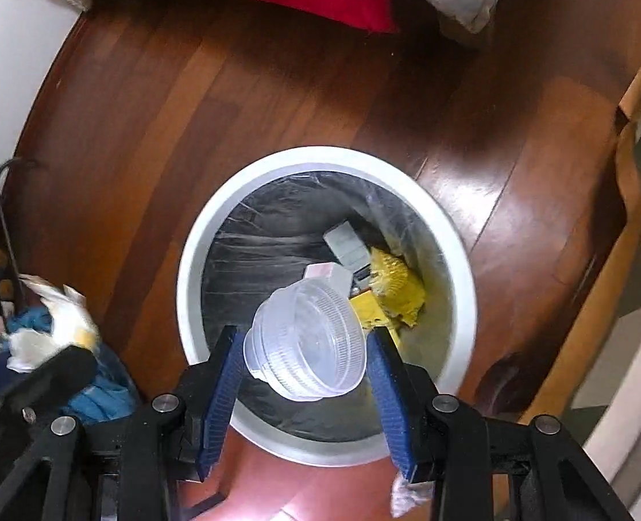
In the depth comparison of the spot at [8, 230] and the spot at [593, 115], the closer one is the spot at [593, 115].
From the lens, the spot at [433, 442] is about 7 centimeters away.
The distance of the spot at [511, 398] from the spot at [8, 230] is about 181 centimeters.
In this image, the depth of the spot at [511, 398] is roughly 42 centimeters.
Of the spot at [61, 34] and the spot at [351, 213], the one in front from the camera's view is the spot at [351, 213].
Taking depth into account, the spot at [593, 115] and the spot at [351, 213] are 43 centimeters apart.
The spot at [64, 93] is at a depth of 99 centimeters.
